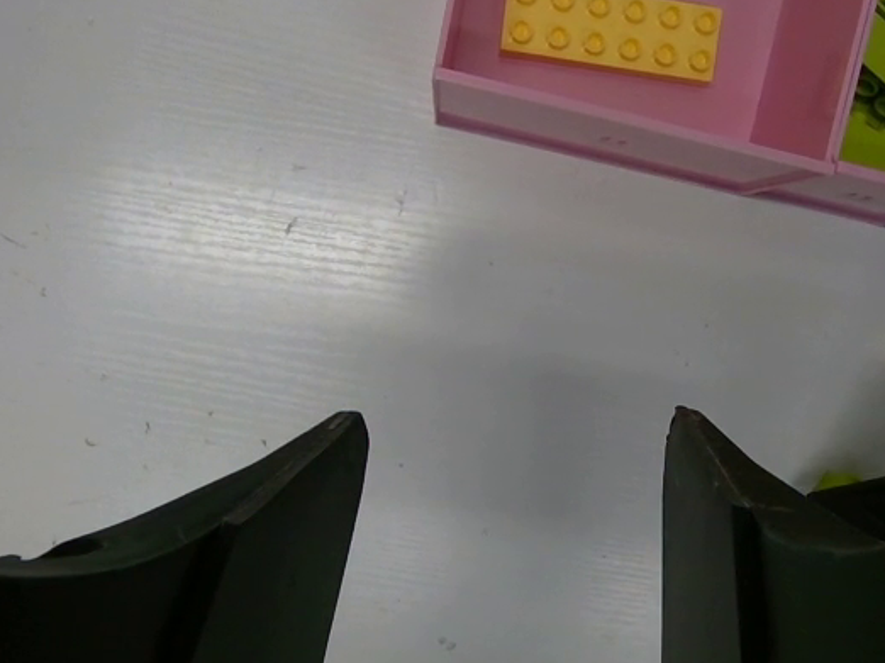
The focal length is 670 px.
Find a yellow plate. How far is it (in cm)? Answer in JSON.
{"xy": [612, 27], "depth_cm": 28.7}
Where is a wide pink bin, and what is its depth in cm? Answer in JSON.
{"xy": [612, 117], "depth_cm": 23.2}
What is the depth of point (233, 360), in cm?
29.9
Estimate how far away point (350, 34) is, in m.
0.288
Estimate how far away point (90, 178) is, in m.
0.284
